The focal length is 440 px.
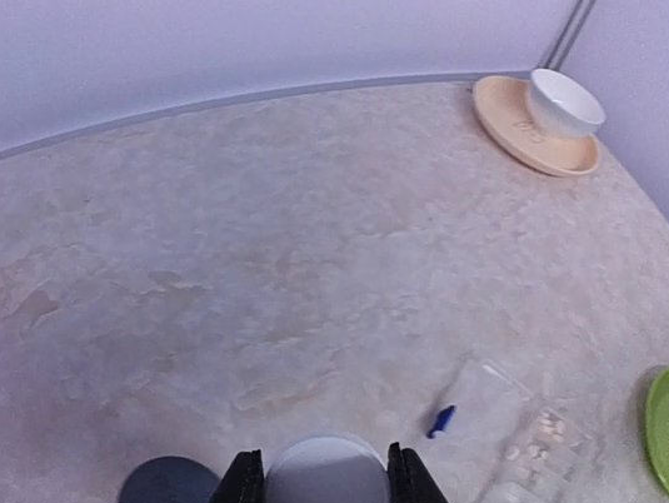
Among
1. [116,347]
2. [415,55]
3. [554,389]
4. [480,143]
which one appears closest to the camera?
[116,347]

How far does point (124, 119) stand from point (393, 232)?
12.93 inches

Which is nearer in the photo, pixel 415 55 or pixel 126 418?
pixel 126 418

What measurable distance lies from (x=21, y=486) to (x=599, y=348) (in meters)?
0.505

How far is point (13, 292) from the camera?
0.296m

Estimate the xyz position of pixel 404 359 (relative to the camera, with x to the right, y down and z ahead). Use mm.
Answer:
(55, 84, 336)

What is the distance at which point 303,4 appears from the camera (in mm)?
445

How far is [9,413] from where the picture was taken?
9.60 inches

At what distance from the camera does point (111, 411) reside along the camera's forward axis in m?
0.267

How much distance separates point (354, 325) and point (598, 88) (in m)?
0.656

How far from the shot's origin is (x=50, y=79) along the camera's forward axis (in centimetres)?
37.2

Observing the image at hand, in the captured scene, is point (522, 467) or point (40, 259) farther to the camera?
point (40, 259)

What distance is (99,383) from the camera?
10.86 inches

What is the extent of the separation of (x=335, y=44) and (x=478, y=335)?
38.3 centimetres

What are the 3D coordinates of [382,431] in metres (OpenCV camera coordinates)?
(0.035, 0.129, 0.300)

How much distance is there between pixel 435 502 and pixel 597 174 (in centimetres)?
61.7

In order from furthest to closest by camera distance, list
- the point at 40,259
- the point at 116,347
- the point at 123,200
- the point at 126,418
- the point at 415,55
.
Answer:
the point at 415,55, the point at 123,200, the point at 40,259, the point at 116,347, the point at 126,418

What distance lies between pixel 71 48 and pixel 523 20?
64.8 centimetres

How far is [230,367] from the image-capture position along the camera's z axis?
0.305m

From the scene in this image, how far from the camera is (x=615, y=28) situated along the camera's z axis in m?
0.582

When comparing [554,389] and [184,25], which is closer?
[554,389]

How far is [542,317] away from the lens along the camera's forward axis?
0.386 metres

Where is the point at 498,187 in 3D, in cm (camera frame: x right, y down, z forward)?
(18.8, -7.3, 48.0)
